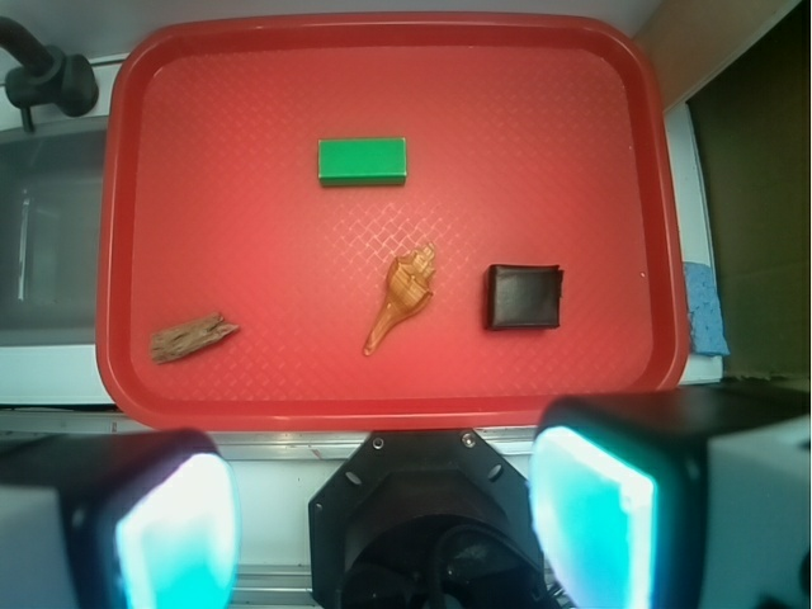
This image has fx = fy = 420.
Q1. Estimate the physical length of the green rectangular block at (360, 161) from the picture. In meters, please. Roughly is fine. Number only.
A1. 0.06

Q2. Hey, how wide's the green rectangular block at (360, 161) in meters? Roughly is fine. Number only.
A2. 0.03

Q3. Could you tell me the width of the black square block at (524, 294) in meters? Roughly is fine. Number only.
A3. 0.05

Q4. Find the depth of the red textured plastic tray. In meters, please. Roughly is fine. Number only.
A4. 0.30

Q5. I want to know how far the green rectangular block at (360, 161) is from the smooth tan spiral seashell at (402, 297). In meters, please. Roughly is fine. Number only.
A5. 0.10

